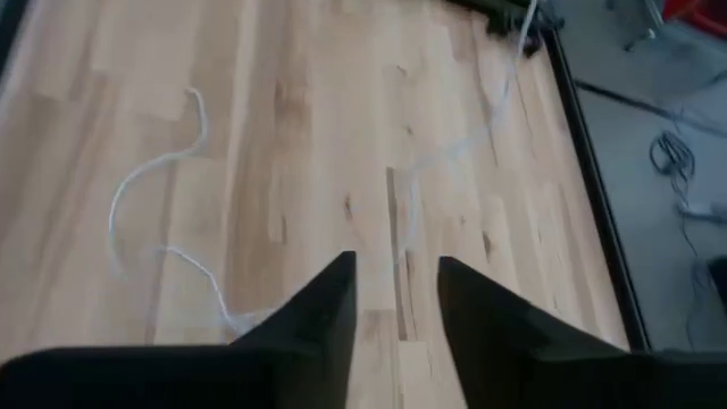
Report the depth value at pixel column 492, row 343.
71 mm
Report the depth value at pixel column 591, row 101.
2095 mm
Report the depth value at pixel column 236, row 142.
375 mm
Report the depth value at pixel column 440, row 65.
539 mm
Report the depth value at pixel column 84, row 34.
351 mm
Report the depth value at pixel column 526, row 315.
69 mm
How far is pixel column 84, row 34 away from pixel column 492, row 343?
450 mm
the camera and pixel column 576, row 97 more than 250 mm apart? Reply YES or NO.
YES
